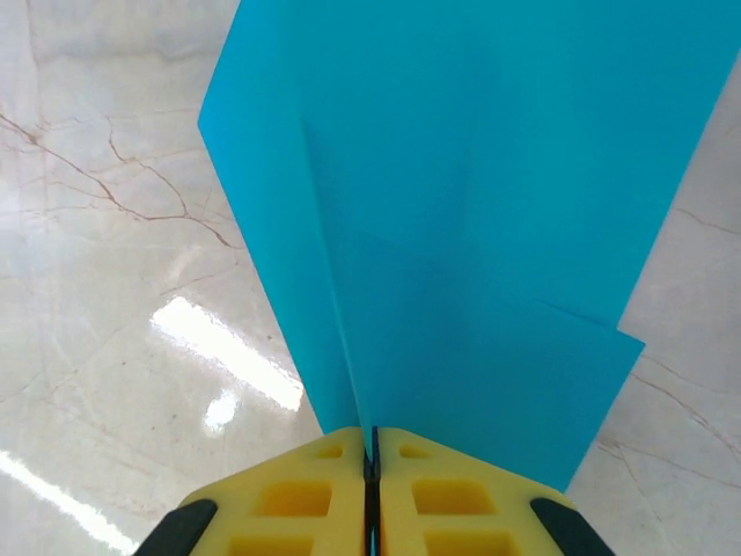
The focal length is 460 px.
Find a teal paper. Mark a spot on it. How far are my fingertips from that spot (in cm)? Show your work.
Where the fingertips would meet: at (372, 451), depth ≈ 9.3 cm
Teal paper: at (452, 174), depth ≈ 9.2 cm
Forward = object depth − fingertip depth = 9.2 − 9.3 = -0.1 cm
Right of the fingertips ≈ 1.6 cm
Down from the fingertips ≈ -5.6 cm
Straight-line distance = √(forward² + right² + down²) = √((-0.1)² + 1.6² + (-5.6)²) = 5.8 cm
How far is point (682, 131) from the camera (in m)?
0.087
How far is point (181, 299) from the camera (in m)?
0.103
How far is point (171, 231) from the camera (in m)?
0.102
